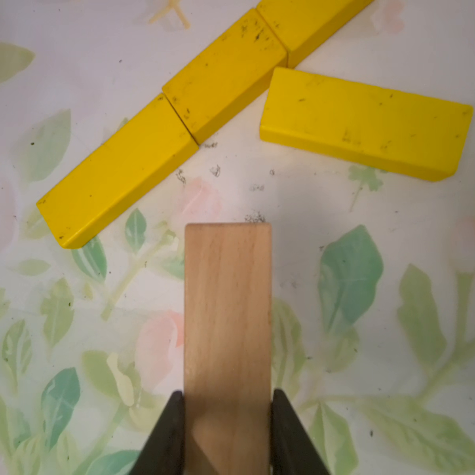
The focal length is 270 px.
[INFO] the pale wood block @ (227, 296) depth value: 8.9 centimeters
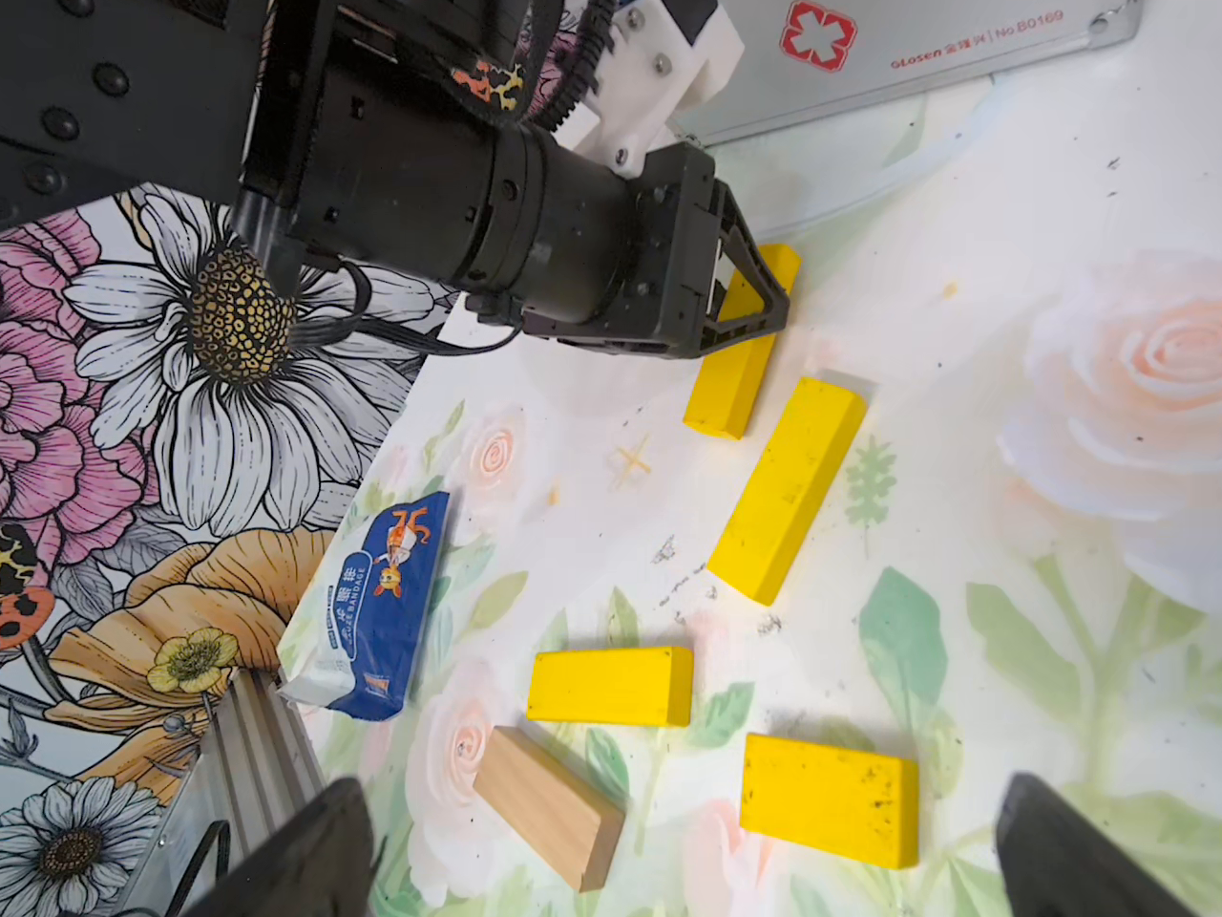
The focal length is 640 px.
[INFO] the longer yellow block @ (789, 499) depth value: 27.2 centimeters
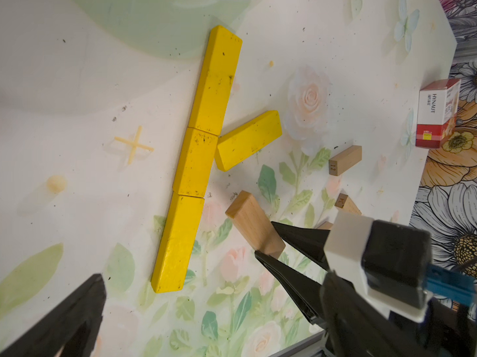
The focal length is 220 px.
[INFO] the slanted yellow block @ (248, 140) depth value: 23.9 centimeters
